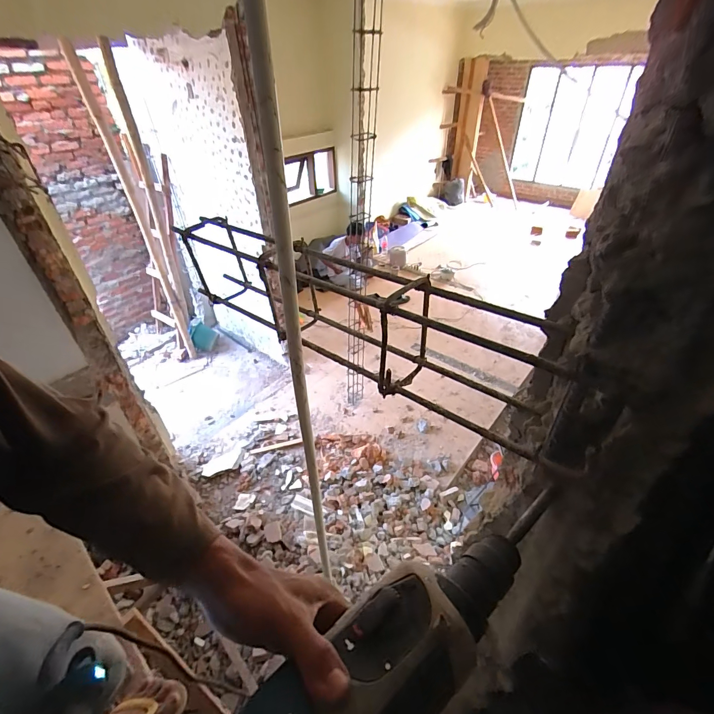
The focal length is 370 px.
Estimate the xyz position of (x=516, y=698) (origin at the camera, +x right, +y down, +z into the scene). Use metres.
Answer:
(0.707, 1.515, 1.649)

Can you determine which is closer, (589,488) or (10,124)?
(589,488)

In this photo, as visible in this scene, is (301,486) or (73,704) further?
(301,486)

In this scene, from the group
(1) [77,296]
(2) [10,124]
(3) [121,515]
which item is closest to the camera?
(3) [121,515]

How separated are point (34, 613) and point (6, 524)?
793mm

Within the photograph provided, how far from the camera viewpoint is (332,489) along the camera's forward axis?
2.509 meters

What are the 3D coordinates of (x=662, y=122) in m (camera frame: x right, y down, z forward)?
(0.177, -0.136, 0.216)

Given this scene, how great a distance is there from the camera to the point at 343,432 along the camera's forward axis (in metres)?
2.929

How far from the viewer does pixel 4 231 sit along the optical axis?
1522mm

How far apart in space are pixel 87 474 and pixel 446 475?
2.578 metres

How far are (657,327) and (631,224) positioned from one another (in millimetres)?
74

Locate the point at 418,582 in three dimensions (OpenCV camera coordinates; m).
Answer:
(0.049, 0.177, 0.292)

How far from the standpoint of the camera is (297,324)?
0.512 meters

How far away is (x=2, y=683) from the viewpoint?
462 mm

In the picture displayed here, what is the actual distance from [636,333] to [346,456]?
260.3 cm

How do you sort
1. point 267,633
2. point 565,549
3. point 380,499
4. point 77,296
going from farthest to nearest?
point 380,499 > point 77,296 > point 565,549 > point 267,633

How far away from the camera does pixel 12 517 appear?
108.1 centimetres

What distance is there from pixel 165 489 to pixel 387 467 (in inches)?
97.60

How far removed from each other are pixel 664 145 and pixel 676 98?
2.2 cm

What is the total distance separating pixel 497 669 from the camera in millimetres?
678

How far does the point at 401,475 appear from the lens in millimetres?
2614

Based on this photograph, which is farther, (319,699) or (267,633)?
(267,633)

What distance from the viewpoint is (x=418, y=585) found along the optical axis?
29.1cm
